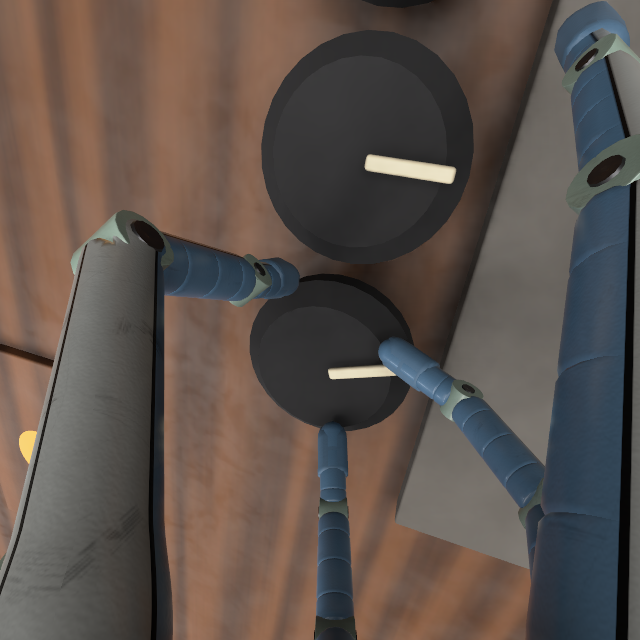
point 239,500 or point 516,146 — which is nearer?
point 516,146

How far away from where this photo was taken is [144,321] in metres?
0.061

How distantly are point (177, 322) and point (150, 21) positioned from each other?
0.173 m

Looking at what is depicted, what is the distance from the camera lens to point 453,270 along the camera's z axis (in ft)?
0.668

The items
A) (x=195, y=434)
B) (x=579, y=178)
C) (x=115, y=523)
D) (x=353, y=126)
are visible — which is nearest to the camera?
(x=115, y=523)

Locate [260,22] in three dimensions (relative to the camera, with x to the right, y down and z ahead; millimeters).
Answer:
(-29, -144, 185)

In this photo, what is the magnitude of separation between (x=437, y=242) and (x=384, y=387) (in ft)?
0.264

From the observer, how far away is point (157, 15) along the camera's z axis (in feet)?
0.646

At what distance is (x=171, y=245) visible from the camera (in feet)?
0.274

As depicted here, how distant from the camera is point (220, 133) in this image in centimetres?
21.1

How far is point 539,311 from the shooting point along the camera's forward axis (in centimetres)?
18.0

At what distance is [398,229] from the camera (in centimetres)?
15.8

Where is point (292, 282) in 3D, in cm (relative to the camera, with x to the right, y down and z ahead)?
(-1.1, -1.5, 14.9)

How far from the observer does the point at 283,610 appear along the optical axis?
36.7 cm

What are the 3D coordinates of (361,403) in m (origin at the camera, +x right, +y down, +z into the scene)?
(0.021, 0.043, 0.196)

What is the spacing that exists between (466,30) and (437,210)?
8.2 cm

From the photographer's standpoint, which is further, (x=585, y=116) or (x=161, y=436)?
(x=585, y=116)

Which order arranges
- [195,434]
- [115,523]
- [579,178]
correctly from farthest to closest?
[195,434] > [579,178] > [115,523]

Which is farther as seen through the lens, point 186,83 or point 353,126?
point 186,83

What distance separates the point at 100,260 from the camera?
0.217 ft

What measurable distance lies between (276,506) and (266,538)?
0.142ft

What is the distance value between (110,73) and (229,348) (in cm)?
17.5

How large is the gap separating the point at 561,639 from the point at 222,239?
23.1cm
